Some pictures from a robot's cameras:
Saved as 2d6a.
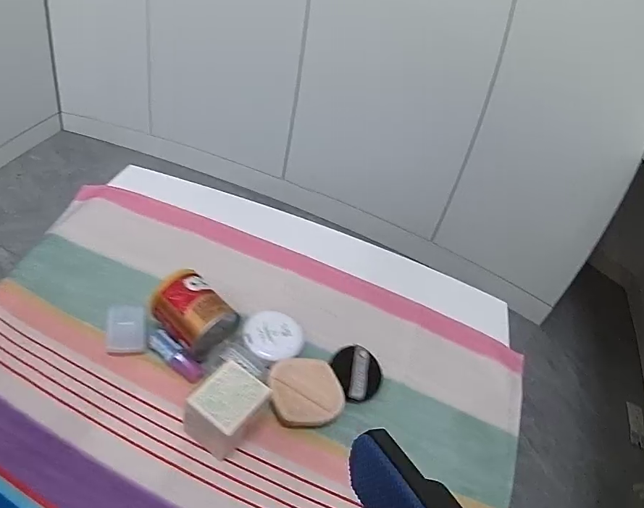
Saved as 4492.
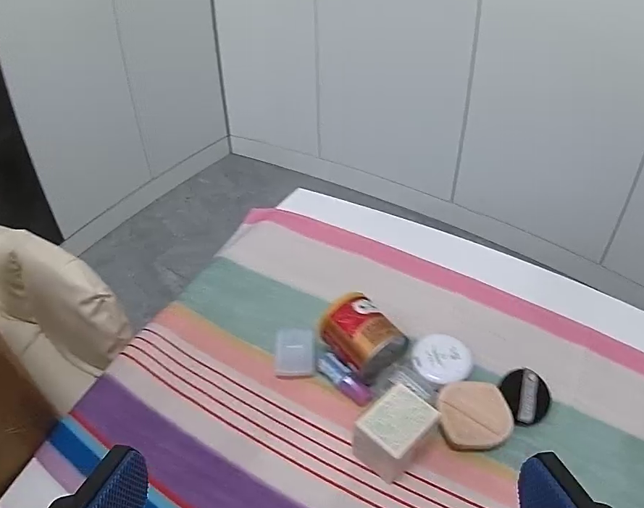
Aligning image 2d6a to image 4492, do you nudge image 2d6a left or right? right
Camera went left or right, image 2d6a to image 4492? left
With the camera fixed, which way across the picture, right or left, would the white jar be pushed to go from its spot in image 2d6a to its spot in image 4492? right
